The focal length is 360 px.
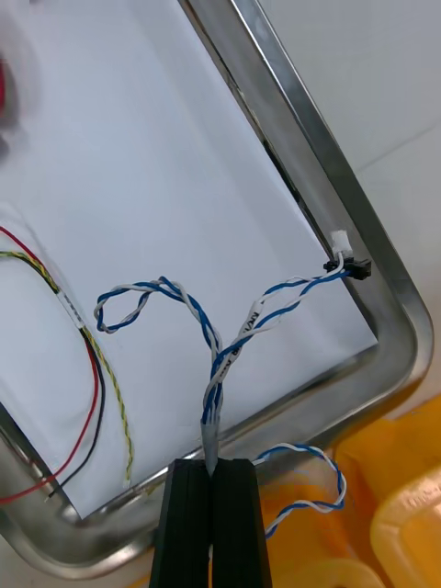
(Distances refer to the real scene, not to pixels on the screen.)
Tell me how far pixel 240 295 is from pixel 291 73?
0.375ft

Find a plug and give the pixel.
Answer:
(359, 268)

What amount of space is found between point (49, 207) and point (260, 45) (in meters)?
0.136

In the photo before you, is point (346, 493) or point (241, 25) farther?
point (346, 493)

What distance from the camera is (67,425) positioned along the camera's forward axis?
0.717ft

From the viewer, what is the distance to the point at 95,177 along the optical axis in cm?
19.9

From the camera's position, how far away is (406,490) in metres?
0.165

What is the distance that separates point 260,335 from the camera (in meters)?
0.214

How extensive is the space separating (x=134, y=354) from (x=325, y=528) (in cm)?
14.4

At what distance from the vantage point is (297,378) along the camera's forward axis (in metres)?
0.218

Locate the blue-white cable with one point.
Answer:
(217, 368)

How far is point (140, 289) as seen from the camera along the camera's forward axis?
0.681 ft

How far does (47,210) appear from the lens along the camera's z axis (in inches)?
7.91

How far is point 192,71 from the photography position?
194 mm

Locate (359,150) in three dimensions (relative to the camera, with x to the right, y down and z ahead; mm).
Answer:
(84, -82, 205)

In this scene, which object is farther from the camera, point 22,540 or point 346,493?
point 346,493

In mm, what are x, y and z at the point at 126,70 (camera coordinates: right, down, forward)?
(-46, -120, 193)

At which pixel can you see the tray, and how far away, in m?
(372, 234), 0.179 m

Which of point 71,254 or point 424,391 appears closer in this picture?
point 71,254

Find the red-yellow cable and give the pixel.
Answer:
(96, 386)

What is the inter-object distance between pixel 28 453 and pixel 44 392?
0.038 metres
